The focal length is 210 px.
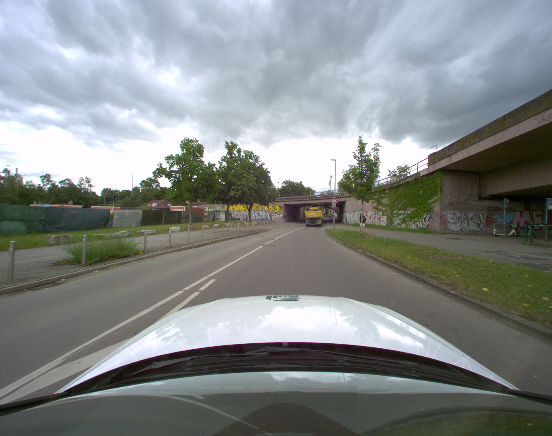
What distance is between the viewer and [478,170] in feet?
58.2

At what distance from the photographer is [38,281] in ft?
15.8

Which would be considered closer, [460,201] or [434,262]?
[434,262]

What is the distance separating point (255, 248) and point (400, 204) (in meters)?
22.1

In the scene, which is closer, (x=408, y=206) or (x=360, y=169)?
(x=360, y=169)

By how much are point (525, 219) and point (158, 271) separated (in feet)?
88.3

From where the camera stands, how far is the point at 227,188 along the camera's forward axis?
2980cm

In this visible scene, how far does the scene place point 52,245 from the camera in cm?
990

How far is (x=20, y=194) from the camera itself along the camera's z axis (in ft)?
208

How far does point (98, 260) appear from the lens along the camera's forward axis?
665cm

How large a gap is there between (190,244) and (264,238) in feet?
18.6

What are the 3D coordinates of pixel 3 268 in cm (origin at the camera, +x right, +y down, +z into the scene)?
(-781, 144, 583)

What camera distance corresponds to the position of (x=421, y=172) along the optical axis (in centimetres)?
2043

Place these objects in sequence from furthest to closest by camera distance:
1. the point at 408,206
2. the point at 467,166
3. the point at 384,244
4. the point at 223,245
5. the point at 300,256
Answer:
1. the point at 408,206
2. the point at 467,166
3. the point at 223,245
4. the point at 384,244
5. the point at 300,256

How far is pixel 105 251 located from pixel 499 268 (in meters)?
11.7

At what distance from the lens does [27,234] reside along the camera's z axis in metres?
13.3

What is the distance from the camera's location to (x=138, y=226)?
69.1ft

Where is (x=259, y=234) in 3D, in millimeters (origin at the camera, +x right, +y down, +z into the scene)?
(-1841, 1656, 19149)

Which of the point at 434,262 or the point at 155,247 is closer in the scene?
the point at 434,262

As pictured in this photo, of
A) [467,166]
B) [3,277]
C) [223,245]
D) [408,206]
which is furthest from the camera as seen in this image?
[408,206]

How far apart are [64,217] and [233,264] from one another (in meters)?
16.6

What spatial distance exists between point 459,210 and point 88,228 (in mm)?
31238

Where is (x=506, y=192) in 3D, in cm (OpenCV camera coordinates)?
(1810, -192, 1651)
